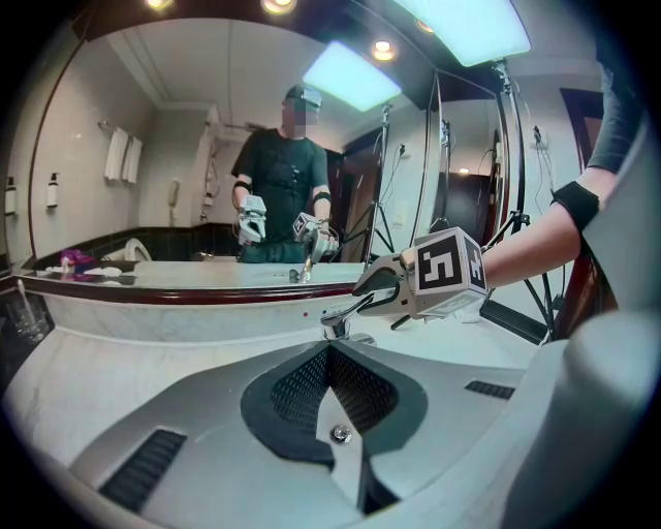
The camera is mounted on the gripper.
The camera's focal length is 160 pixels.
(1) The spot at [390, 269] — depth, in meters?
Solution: 0.24
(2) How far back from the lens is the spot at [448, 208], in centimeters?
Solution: 72
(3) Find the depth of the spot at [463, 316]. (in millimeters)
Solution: 508
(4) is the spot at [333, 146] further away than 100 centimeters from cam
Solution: Yes.
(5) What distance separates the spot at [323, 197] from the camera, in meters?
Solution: 0.78
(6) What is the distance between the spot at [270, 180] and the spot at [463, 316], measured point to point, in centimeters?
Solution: 111
